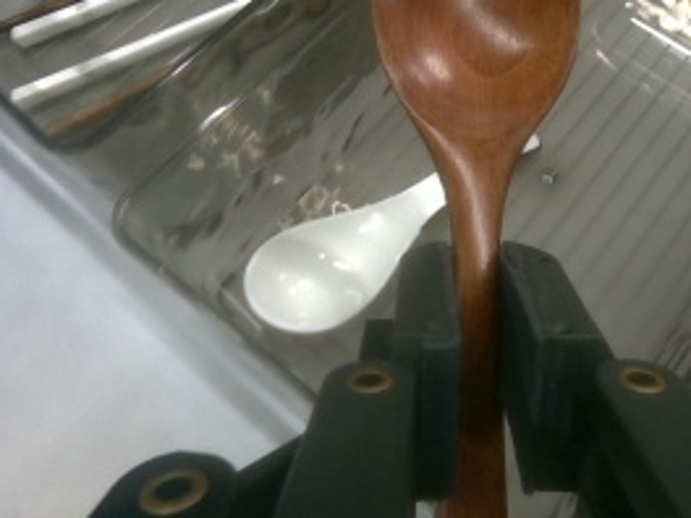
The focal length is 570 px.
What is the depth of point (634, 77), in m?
0.262
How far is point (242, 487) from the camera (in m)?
0.058
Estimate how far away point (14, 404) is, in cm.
20.7
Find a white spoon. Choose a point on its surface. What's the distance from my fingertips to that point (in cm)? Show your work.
Where the fingertips would meet: pixel (468, 281), depth ≈ 11.2 cm
White spoon: pixel (328, 268), depth ≈ 20.9 cm
Ahead = object depth - fingertip depth = 20.9 - 11.2 = 9.7 cm
Right of the fingertips ≈ -4.4 cm
Down from the fingertips ≈ 0.1 cm
Straight-line distance = √(ahead² + right² + down²) = √(9.7² + (-4.4)² + 0.1²) = 10.7 cm
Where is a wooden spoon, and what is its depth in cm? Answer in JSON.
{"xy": [480, 92], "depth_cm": 8.8}
